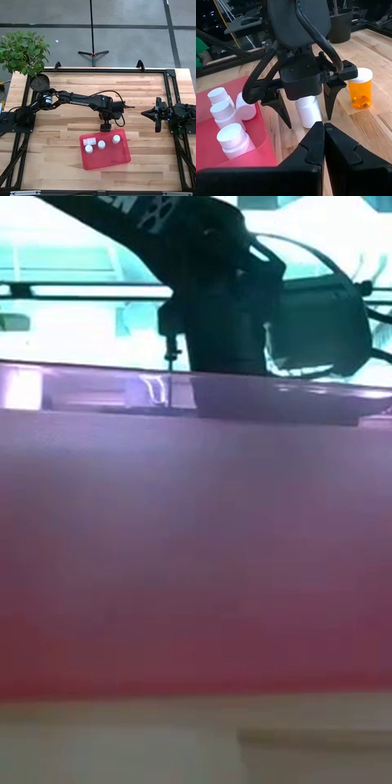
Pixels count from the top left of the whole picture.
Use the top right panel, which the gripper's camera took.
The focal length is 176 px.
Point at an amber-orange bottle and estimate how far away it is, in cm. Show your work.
Pixel: (361, 86)
Edges: (358, 109), (361, 68)
Size in the image = sqrt((361 - 358)**2 + (109 - 68)**2) = 41 px
Physical size ~ 7.7 cm
Distance = focal length * physical size / size in the image = 176 * 7.7 / 41 = 33.1 cm
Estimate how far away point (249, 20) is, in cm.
120.6
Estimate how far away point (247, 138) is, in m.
0.26
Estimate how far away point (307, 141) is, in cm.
7.7
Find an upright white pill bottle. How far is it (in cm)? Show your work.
Pixel: (308, 110)
Edges: (298, 115), (319, 109)
Size in the image = sqrt((319 - 298)**2 + (115 - 109)**2) = 22 px
Physical size ~ 3.7 cm
Distance = focal length * physical size / size in the image = 176 * 3.7 / 22 = 29.6 cm
